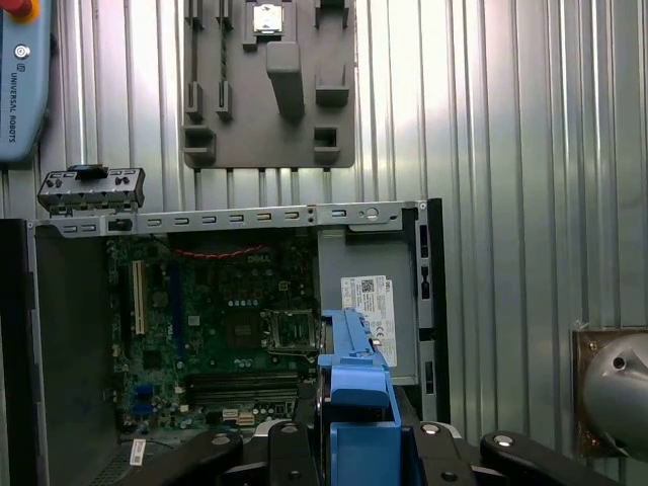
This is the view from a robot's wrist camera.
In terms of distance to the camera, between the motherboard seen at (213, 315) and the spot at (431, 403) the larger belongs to the motherboard seen at (213, 315).
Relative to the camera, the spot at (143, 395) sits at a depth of 47.1 cm.
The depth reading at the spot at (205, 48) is 47.9 cm.
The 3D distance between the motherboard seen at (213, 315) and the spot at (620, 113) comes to 56.1 cm.
